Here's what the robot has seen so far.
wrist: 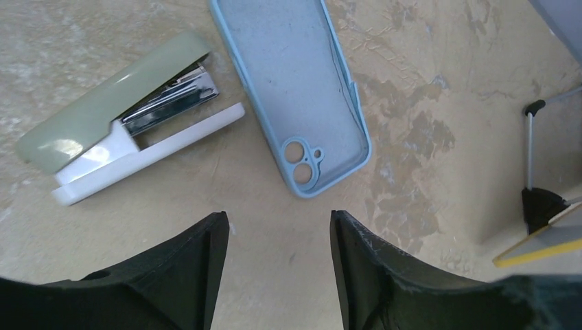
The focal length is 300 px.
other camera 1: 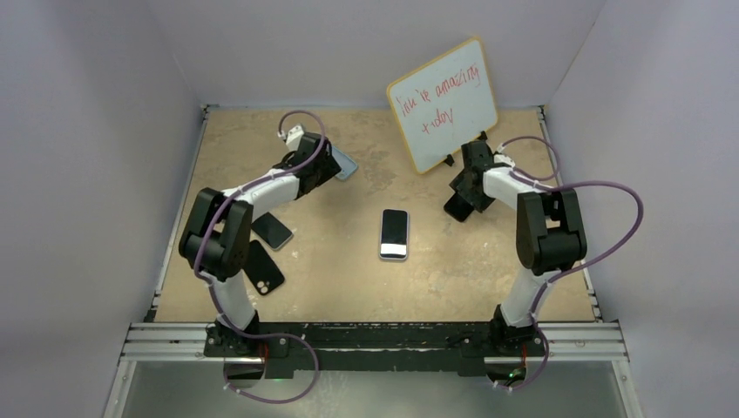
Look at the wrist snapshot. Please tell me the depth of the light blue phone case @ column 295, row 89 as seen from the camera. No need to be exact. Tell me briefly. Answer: Approximately 210 millimetres.
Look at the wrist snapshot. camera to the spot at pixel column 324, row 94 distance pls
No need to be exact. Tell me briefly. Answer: It's about 220 millimetres away.
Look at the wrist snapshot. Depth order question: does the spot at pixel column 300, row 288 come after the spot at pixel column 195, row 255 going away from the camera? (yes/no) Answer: Yes
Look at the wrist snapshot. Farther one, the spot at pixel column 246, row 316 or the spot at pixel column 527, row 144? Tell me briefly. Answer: Probably the spot at pixel column 527, row 144.
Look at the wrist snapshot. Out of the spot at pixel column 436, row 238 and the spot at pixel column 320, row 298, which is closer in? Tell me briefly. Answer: The closer one is the spot at pixel column 320, row 298.
